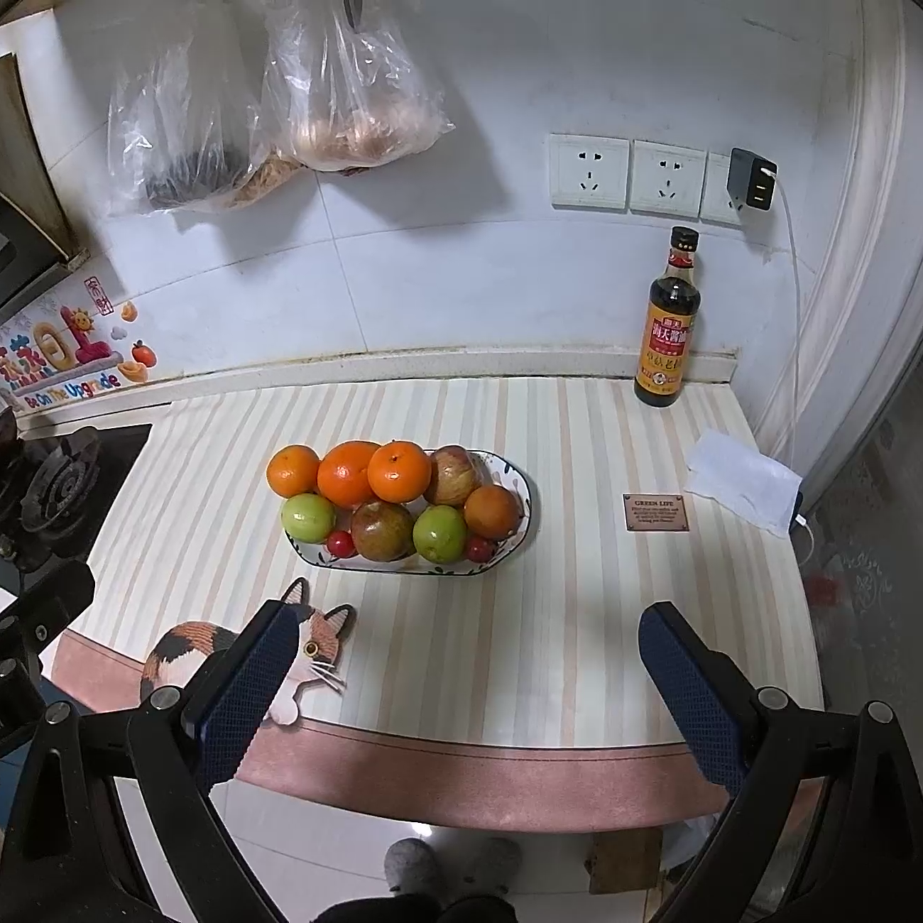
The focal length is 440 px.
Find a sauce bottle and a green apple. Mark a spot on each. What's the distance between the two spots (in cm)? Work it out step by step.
Sauce bottle: pixel (673, 309), depth ≈ 44.0 cm
Green apple: pixel (440, 527), depth ≈ 41.6 cm
Difference in the image plane ≈ 35.9 cm
Depth difference = 44.0 - 41.6 = 2.4 cm
Straight-line distance = sqrt(difference in the image plane^2 + depth difference^2) = sqrt(35.9^2 + 2.4^2) = 36.0 cm
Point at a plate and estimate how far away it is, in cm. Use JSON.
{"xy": [503, 472], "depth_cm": 49.0}
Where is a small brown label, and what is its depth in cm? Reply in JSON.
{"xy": [645, 510], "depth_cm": 46.7}
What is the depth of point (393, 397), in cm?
61.9
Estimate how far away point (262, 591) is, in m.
0.454
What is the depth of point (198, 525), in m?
0.519
